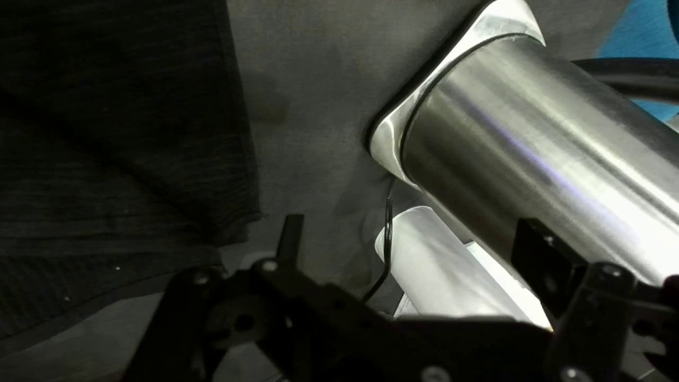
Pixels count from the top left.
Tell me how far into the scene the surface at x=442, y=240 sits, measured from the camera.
0.407 meters
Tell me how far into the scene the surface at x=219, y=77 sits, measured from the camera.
0.224 meters
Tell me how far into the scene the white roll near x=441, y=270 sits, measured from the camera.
0.385 meters
